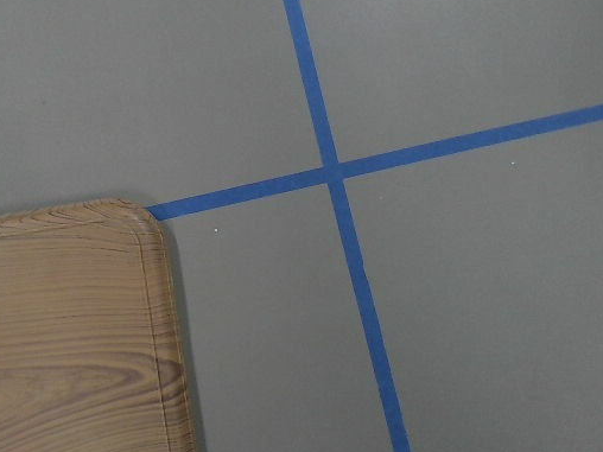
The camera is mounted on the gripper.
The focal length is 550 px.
Prompt: What's the distance to point <577, 178> from the camera position in mm? No need to be exact. Just the number.
Response: 359

Prompt: Point <163, 205>: more than 640 mm from the lens or not? Yes or no?
Response: No.

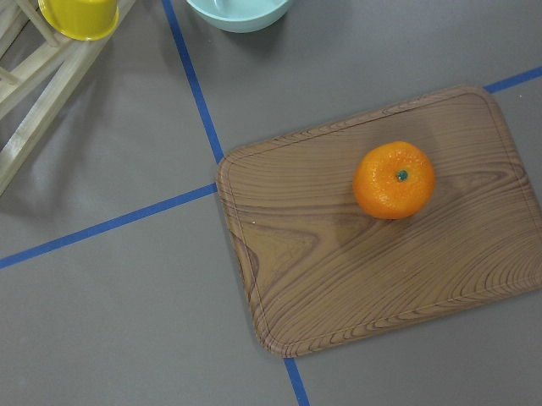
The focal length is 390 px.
Prompt: What's the distance to point <478, 233> from the camera position in mm? No need to be exact. Just the number.
Response: 375

Prompt: Point <290, 33>: more than 250 mm from the lens or not? Yes or no?
Response: Yes.

